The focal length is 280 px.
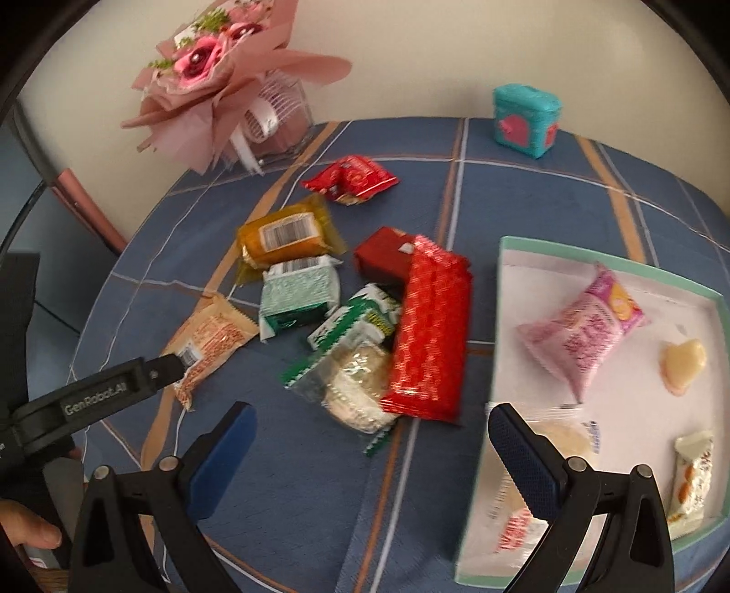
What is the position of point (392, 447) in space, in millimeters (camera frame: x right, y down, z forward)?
(15, 81, 167)

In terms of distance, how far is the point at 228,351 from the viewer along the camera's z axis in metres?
0.216

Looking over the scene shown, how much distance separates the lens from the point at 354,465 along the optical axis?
6.51 inches

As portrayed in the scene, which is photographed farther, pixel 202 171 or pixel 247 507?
pixel 202 171

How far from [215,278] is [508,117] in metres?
0.405

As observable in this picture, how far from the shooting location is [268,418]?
19.2 centimetres

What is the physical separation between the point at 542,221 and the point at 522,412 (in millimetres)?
180

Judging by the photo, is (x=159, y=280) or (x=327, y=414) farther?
(x=159, y=280)

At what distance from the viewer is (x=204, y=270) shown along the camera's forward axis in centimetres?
29.0

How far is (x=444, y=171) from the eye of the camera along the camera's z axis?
27.7 cm

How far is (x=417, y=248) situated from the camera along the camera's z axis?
0.186 meters

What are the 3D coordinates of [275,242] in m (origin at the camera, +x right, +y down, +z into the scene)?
(-0.082, -0.069, 0.229)

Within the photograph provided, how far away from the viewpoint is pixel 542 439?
0.073 metres

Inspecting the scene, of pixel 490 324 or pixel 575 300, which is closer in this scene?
pixel 575 300

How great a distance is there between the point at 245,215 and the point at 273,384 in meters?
0.240

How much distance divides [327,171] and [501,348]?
23.6 cm

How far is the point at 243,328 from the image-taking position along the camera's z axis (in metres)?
0.217
